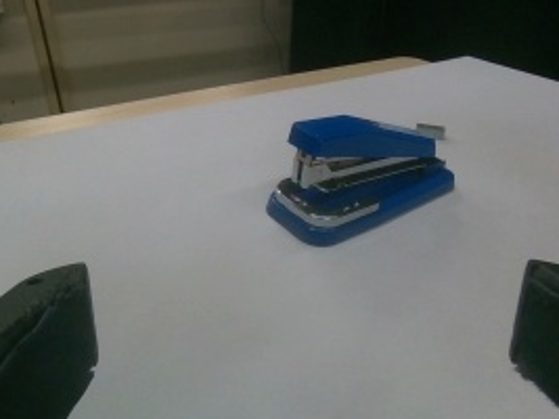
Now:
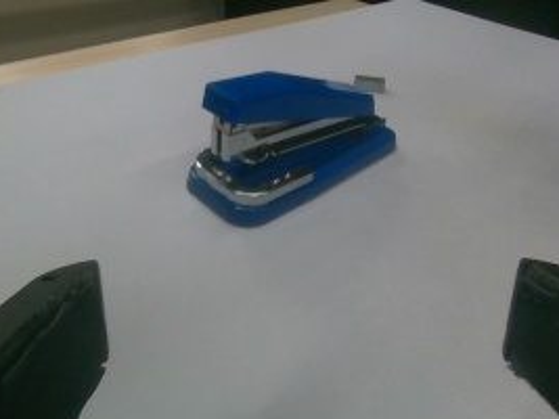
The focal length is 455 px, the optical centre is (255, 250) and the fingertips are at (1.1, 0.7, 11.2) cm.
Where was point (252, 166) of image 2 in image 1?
[326, 194]
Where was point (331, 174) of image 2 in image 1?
[396, 206]
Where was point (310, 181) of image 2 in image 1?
[376, 210]
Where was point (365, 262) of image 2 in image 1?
[424, 282]
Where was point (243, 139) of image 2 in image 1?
[321, 170]
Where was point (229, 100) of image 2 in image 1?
[312, 136]
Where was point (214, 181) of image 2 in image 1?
[292, 205]
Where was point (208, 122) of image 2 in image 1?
[291, 155]
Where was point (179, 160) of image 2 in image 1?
[256, 190]
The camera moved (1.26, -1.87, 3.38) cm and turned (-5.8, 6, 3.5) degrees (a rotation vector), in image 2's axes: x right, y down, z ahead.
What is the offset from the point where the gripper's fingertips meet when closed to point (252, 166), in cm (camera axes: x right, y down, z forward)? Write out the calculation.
In image 1: (326, 194)
Lens distortion: small
With the camera's turn undone = (326, 194) rotated by (5.8, -6, -3.5) degrees = (274, 144)
Shift in x = 274 - 252 = 22 px
Pixels from centre = 274 - 255 = 19 px
Depth = (focal length · move right - pixels from centre · move ahead) / shift = (455 · 1.26 - 19 · 3.38) / 22 = (573.3 - 64.22) / 22 = 509.08 / 22 = 23.1 cm
Right of the camera = (x - centre x) · depth / focal length = (252 - 255) · 23.1 / 455 = -0.2 cm
Down from the camera = (y - centre y) · depth / focal length = (166 - 250) · 23.1 / 455 = -4.3 cm
From the fingertips = (right, down, depth) - fingertips = (-0.2, -4.3, 23.1) - (1.1, 0.7, 11.2) = (-1.3, -5.0, 11.9) cm
Would closing now pinch that exact spot? no
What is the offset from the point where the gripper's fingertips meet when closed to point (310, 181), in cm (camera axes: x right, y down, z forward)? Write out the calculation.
In image 1: (376, 210)
Lens distortion: small
With the camera's turn undone = (376, 210) rotated by (5.8, -6, -3.5) degrees = (324, 159)
Shift in y = 159 - 181 = -22 px
Pixels from centre = 159 - 250 = -91 px
Depth = (focal length · move down - pixels from centre · move ahead) / shift = (455 · (-1.87) - (-91) · 3.38) / (-22) = (-850.85 - (-307.58)) / (-22) = -543.27 / (-22) = 24.7 cm
Right of the camera = (x - centre x) · depth / focal length = (310 - 255) · 24.7 / 455 = 3.0 cm
Down from the camera = (y - centre y) · depth / focal length = (181 - 250) · 24.7 / 455 = -3.7 cm
From the fingertips = (right, down, depth) - fingertips = (3.0, -3.7, 24.7) - (1.1, 0.7, 11.2) = (1.9, -4.4, 13.5) cm
Would closing now pinch that exact spot? no
